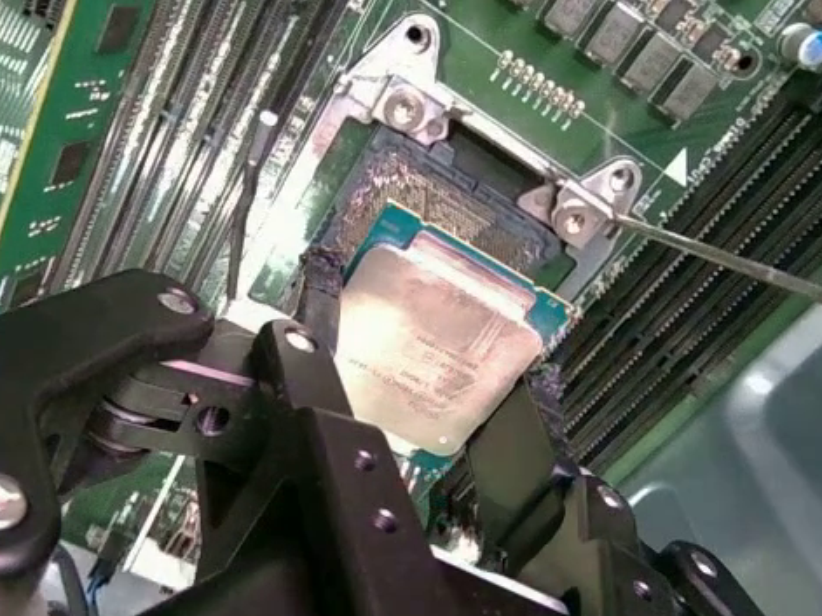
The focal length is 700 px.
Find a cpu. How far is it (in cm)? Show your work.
Position in the image: (438, 335)
Edges: (342, 288), (510, 385)
Apparent size = √((510 - 342)² + (385 - 288)²) = 194 px
True size ≈ 4.2 cm
Distance = focal length · true size / apparent size = 700 · 4.2 / 194 = 15.2 cm
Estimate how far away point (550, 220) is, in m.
0.163
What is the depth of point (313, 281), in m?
0.134
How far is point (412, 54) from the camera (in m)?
0.145
